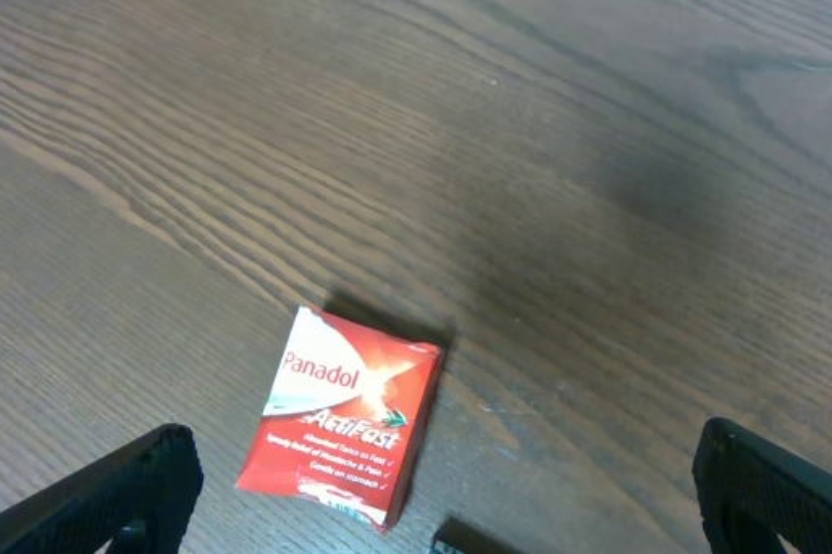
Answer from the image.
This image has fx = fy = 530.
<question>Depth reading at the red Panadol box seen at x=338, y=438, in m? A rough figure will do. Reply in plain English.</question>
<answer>It's roughly 0.23 meters from the lens.</answer>
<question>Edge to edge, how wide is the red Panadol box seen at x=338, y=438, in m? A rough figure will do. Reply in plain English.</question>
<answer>It's about 0.07 meters across.</answer>
